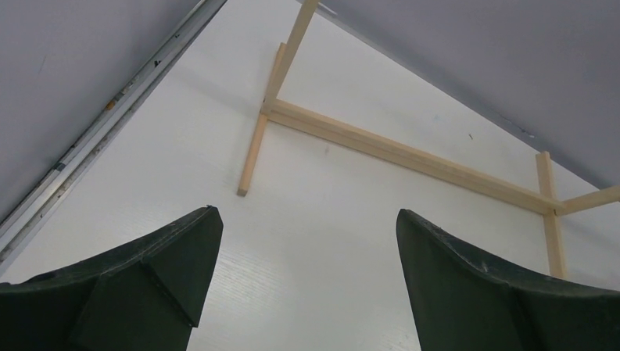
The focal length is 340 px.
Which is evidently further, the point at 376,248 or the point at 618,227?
the point at 618,227

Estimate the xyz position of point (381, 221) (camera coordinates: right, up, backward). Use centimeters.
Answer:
(11.2, -7.3, -53.3)

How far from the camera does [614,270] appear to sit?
2.229 ft

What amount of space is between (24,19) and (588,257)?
3.065ft

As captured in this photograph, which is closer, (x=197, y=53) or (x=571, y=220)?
(x=197, y=53)

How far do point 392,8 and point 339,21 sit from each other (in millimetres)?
106

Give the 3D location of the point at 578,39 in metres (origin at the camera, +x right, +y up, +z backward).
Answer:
(0.443, 0.225, -0.544)

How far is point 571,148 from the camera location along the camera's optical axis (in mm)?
732

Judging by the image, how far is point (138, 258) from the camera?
0.089m

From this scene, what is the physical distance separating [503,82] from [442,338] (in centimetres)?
70.6

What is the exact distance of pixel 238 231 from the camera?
45.2 centimetres

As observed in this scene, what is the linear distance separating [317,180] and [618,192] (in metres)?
0.532

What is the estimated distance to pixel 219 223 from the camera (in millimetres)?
150

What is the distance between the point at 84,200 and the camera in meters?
0.405

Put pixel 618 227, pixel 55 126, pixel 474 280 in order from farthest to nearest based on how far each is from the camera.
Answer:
pixel 618 227 > pixel 55 126 > pixel 474 280

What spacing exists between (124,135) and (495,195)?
63.1cm

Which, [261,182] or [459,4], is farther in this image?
[459,4]

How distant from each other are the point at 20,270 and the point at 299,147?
1.201 feet

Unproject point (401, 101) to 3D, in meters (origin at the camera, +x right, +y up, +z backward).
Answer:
(0.176, 0.143, -0.649)

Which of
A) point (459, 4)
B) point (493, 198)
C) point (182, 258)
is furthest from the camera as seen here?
point (493, 198)

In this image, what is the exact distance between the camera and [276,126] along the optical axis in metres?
0.529

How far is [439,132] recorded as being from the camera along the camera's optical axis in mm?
655

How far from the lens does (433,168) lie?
0.596 m
